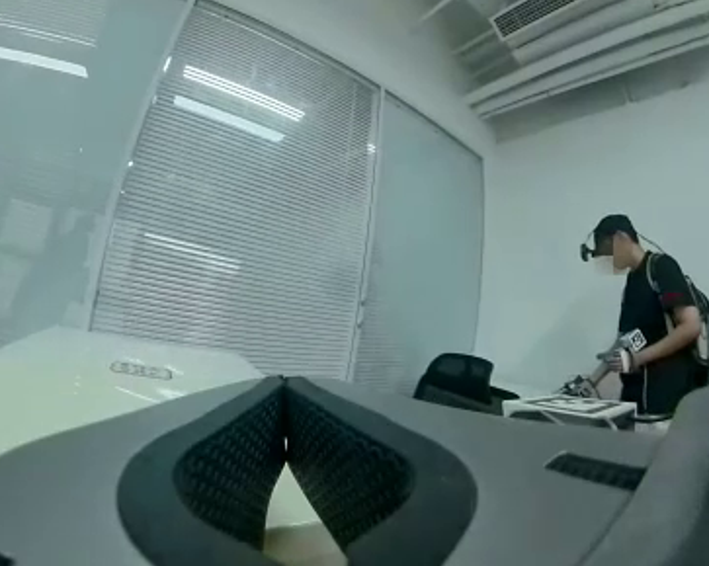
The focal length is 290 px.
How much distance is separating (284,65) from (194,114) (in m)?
0.496

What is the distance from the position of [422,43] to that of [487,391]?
2048mm

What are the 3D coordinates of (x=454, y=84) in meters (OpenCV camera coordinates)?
(0.772, -1.356, 1.828)

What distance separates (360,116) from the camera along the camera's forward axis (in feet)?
4.293

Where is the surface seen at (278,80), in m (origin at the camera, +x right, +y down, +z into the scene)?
(-0.287, -0.852, 1.033)

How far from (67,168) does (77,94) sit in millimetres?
273

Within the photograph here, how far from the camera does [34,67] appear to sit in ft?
1.427

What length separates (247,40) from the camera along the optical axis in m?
0.930

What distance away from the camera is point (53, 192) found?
1.871 ft

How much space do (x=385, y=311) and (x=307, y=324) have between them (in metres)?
0.410

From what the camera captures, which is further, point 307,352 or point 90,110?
point 307,352

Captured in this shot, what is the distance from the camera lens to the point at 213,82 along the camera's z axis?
2.836 feet

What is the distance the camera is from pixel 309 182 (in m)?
1.143

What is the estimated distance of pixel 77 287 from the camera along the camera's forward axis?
25.51 inches

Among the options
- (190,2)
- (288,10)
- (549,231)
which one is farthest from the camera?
(549,231)

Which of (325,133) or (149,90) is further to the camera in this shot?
(325,133)

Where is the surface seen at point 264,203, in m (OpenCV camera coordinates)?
(-0.327, -0.293, 1.028)

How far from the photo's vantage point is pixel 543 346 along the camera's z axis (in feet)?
5.578

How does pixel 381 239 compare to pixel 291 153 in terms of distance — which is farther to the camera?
pixel 381 239

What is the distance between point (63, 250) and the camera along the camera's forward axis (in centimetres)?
61.2

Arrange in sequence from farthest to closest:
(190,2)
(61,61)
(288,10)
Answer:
(288,10) → (190,2) → (61,61)

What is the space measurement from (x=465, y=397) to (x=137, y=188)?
141.9 cm

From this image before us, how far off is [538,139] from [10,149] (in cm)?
286.9
